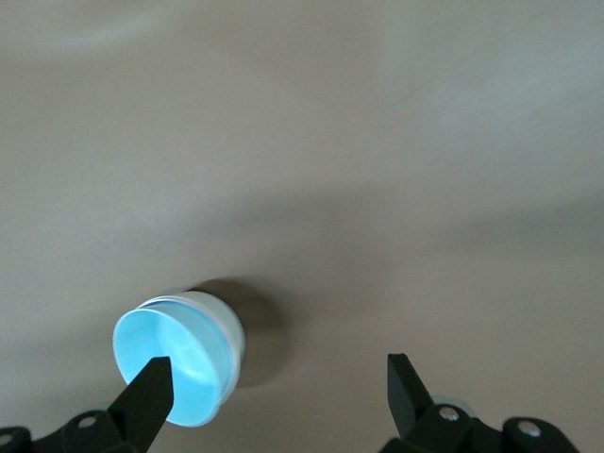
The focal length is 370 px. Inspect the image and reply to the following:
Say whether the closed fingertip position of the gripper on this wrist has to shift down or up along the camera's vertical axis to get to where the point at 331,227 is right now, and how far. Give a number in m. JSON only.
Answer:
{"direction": "up", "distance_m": 0.060}

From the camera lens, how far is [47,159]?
1.212 feet

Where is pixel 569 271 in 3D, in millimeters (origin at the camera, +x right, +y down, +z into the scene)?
(217, 35, 296)

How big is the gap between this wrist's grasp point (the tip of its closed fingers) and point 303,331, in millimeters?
196

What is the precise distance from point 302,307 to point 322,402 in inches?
4.06

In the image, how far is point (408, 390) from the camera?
11.9cm

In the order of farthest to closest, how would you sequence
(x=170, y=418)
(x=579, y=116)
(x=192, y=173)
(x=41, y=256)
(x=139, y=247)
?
1. (x=41, y=256)
2. (x=139, y=247)
3. (x=192, y=173)
4. (x=170, y=418)
5. (x=579, y=116)

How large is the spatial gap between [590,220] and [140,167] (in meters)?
0.393

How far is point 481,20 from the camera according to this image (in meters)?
0.277

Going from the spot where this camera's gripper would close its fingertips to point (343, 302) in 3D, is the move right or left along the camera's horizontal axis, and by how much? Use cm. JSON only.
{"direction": "right", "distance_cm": 4.7}

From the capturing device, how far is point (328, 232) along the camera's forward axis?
0.333m

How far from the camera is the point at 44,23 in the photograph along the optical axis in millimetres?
343

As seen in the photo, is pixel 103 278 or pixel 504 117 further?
pixel 103 278

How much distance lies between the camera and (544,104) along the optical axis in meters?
0.278

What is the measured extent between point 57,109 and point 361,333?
369mm

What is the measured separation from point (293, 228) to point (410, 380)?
0.739 ft

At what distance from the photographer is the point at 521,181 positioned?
11.47 inches

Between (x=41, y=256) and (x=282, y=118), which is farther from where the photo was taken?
(x=41, y=256)

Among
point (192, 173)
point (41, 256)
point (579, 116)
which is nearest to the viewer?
point (579, 116)

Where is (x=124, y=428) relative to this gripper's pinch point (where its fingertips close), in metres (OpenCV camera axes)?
(-0.045, 0.002, -0.052)

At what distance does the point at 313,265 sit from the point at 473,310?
5.75 inches

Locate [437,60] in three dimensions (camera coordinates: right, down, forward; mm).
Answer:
(106, -133, 289)

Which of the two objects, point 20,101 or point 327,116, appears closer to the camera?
point 327,116

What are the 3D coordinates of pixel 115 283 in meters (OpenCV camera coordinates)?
(-0.198, 0.058, 0.381)

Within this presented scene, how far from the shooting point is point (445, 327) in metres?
0.326

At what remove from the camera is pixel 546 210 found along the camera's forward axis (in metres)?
0.291

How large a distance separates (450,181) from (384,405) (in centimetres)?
22.0
